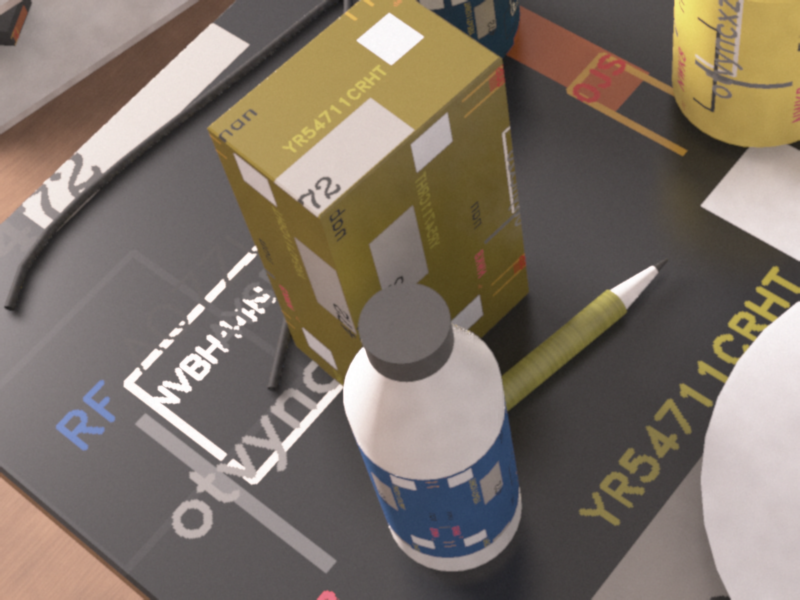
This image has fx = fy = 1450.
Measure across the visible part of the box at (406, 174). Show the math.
Physical size ≈ 10.9 cm
Opposite edges: (252, 238), (510, 132)
Size in the image = √((510 - 252)² + (238 - 132)²) = 279 px
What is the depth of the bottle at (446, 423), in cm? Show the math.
Physical size ≈ 5.4 cm
Opposite edges: (356, 440), (506, 413)
Size in the image = √((506 - 356)² + (440 - 413)²) = 152 px
Distance from the camera = focal length · physical size / size in the image = 1450 · 5.4 / 152 = 51.5 cm
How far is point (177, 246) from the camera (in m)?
0.688
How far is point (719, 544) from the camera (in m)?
0.559
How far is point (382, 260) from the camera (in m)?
0.534
